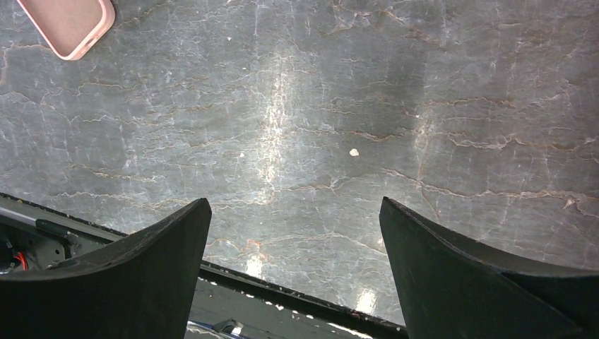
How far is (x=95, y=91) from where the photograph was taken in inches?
11.52

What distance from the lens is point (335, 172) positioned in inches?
10.09

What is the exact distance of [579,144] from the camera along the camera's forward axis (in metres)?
0.21

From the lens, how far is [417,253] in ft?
0.34

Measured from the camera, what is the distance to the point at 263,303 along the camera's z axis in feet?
1.03

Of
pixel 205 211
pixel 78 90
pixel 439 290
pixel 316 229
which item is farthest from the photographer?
pixel 78 90

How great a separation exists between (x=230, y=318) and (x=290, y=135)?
0.22 metres

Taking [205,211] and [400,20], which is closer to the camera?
[205,211]

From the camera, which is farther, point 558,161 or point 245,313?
point 245,313

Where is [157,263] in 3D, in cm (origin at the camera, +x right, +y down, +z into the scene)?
(-4.3, 2.8, 9.3)

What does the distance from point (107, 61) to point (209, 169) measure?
0.14 m

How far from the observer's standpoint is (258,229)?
0.956ft

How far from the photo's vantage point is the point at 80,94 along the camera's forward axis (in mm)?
298

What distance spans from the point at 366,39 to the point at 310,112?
6.8cm

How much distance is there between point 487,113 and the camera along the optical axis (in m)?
0.21

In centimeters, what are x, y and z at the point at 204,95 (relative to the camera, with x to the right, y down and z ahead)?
(-8.2, -6.5, 26.5)

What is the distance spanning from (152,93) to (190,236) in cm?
20.4

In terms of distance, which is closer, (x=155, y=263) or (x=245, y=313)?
(x=155, y=263)

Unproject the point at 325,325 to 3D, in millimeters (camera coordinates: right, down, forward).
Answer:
(27, 156, 304)

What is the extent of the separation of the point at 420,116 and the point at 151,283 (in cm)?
20.6

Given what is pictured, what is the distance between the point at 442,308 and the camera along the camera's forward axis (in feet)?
0.28

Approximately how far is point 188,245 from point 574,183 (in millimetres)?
259

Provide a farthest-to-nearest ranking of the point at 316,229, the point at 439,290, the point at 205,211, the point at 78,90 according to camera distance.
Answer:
the point at 78,90, the point at 316,229, the point at 205,211, the point at 439,290
